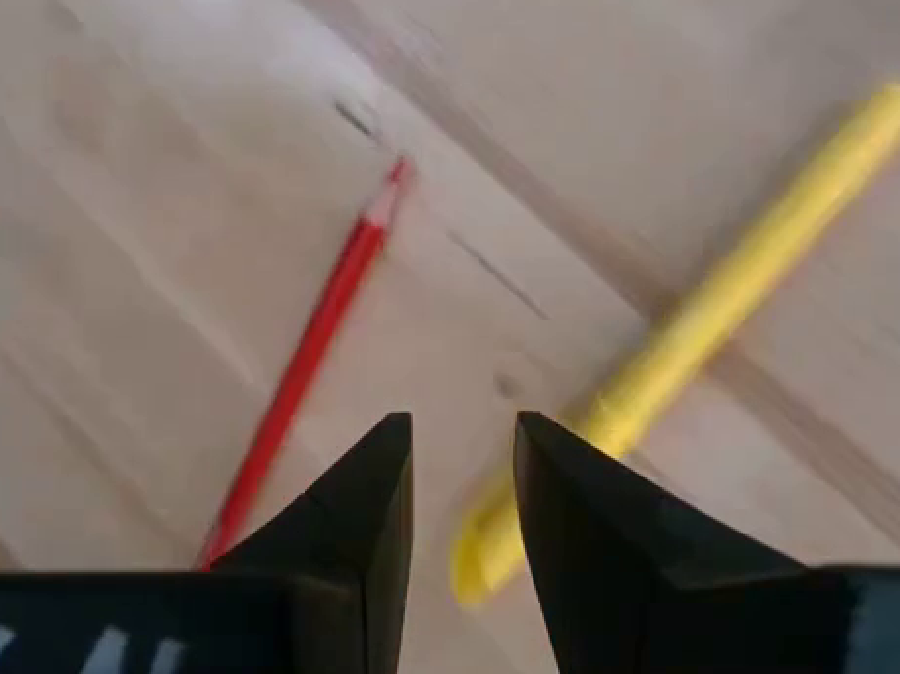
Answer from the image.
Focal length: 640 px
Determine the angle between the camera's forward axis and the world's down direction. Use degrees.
22 deg
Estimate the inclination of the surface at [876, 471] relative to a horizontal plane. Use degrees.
0 deg
